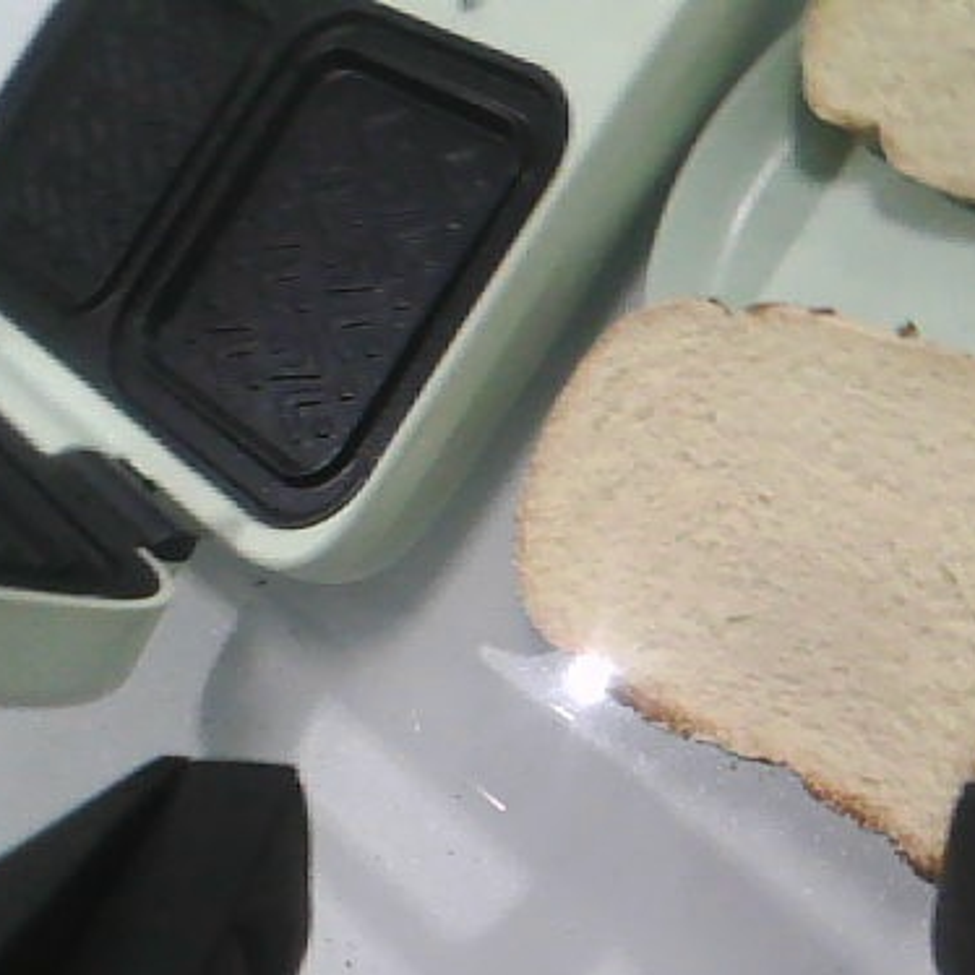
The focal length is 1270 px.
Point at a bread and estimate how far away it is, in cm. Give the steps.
Location: (822, 533)
Edge pixels: (713, 739), (904, 334)
Size in pixels = sqrt((904 - 713)^2 + (739 - 334)^2) = 448 px
Real size: about 10.0 cm
Distance = focal length * real size / size in pixels = 1270 * 10.0 / 448 = 28.3 cm
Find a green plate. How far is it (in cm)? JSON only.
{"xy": [785, 209], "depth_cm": 35.0}
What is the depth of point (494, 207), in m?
0.327
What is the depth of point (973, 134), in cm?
32.4
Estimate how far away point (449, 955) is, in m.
0.343
